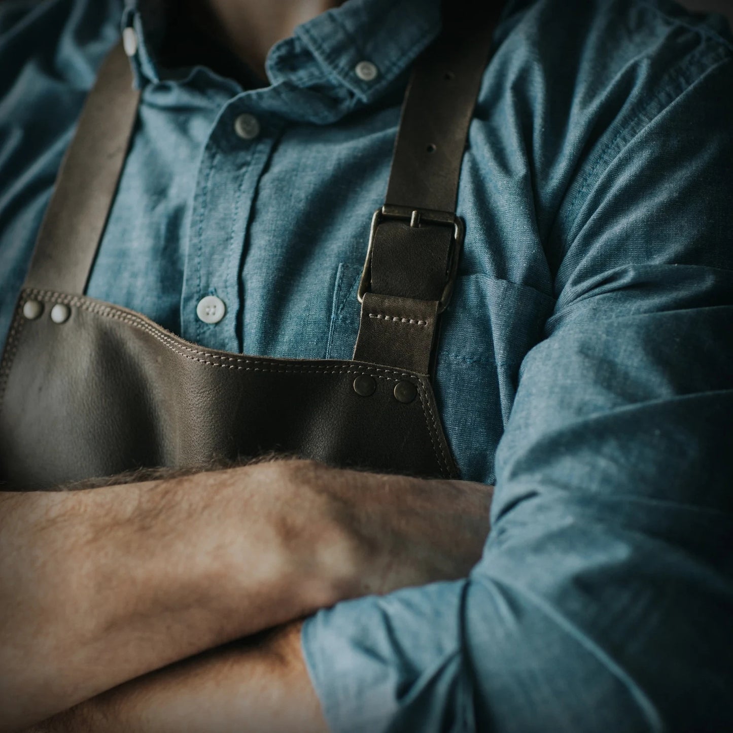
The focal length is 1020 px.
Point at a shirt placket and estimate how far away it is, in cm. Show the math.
Position in the image: (223, 221)
Endpoints: (203, 344), (245, 94)
Apparent size = sqrt((245 - 203)^2 + (344 - 94)^2) = 254 px
Real size ≈ 11.1 cm
Distance = focal length * real size / apparent size = 1020 * 11.1 / 254 = 44.6 cm
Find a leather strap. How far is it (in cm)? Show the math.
Position in the image: (86, 182)
Endpoints: (54, 287), (121, 45)
Apparent size = sqrt((121 - 54)^2 + (287 - 45)^2) = 251 px
Real size ≈ 11.7 cm
Distance = focal length * real size / apparent size = 1020 * 11.7 / 251 = 47.5 cm
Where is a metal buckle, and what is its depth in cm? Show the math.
Position in the image: (417, 222)
Endpoints: (369, 243), (462, 243)
Apparent size = 462 - 369 = 93 px
Real size ≈ 3.8 cm
Distance = focal length * real size / apparent size = 1020 * 3.8 / 93 = 41.7 cm
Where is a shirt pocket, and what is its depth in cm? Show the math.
Position in the image: (464, 357)
Endpoints: (342, 263), (513, 402)
Apparent size = sqrt((513 - 342)^2 + (402 - 263)^2) = 220 px
Real size ≈ 8.8 cm
Distance = focal length * real size / apparent size = 1020 * 8.8 / 220 = 40.8 cm
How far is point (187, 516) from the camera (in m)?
0.36
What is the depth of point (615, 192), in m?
0.39
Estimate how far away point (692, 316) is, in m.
0.36
